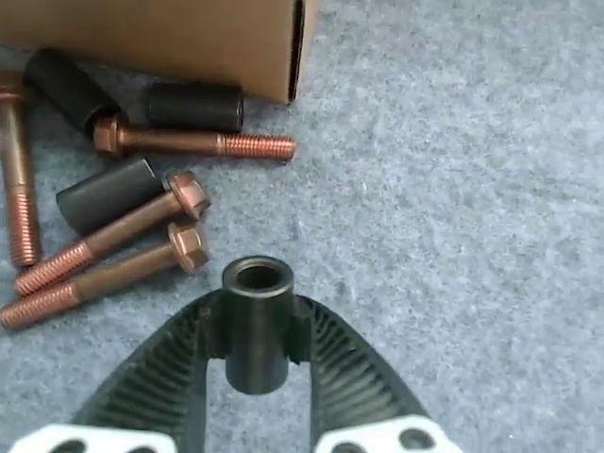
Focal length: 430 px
As seen in the photo, which lies farther from the camera: the table at pixel (453, 189) or the sleeve at pixel (255, 351)? Answer in a sentence.
Answer: The table is the more distant one.
Estimate the true distance between the cardboard box at pixel (142, 28) and the table at pixel (453, 189). Tell me briefly.
Answer: Straight line: 129 millimetres.
Estimate the camera's range to pixel (248, 370). Tell me briefly.
Answer: Approximately 114 millimetres.
What is the direct line distance between the sleeve at pixel (255, 351) and the bolts at pixel (132, 224)? Tell me briefly.
Answer: 72 millimetres or so.
what depth is the cardboard box at pixel (142, 28) at
Answer in a sentence.
Answer: The depth is 145 millimetres.
What distance separates pixel (290, 242) from pixel (169, 81)? Answer in a sentence.
Answer: It comes to 83 millimetres.
